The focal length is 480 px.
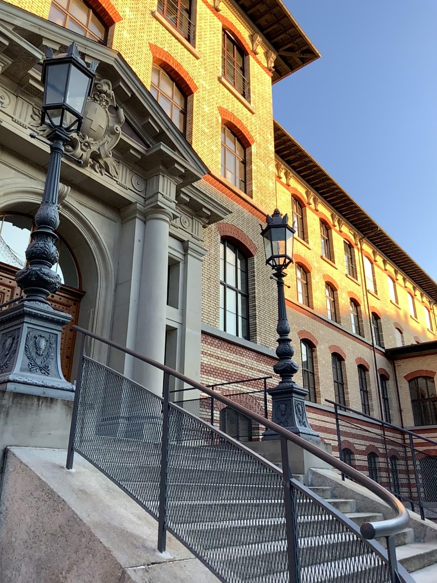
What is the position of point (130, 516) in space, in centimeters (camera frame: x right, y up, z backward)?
(-52, -136, -285)

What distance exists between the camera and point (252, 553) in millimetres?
2129

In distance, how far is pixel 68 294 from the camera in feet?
14.7

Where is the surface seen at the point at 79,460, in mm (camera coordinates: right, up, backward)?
(-986, -1248, -3459)

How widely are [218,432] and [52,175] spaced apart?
3341 mm

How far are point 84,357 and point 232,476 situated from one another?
1.74m

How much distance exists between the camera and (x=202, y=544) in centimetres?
241

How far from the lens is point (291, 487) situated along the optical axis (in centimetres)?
204

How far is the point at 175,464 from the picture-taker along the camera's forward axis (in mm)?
2717

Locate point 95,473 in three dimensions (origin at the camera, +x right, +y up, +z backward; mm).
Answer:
(-833, -1286, -3305)

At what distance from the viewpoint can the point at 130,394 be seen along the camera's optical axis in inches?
125

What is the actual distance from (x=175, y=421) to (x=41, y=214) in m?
2.73

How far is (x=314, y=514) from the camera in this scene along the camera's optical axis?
1.90 m

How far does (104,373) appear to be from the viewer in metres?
3.47

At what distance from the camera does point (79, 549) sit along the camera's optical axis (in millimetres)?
2641
